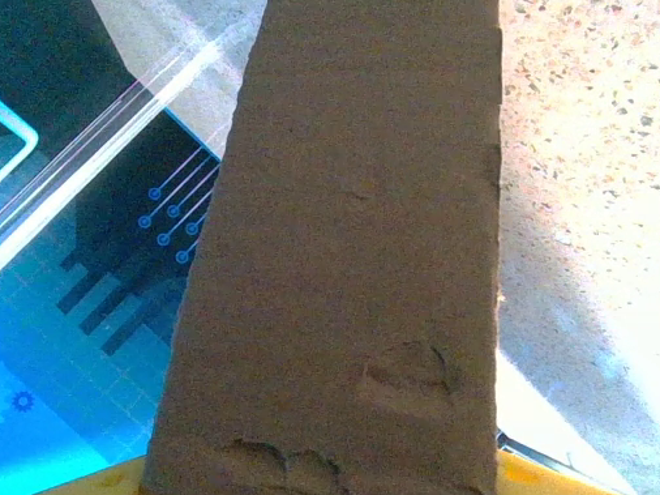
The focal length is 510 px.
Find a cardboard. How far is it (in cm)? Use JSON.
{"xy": [320, 466], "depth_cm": 7.2}
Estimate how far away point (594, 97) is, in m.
0.151
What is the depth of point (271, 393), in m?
0.075
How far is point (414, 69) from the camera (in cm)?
9.2
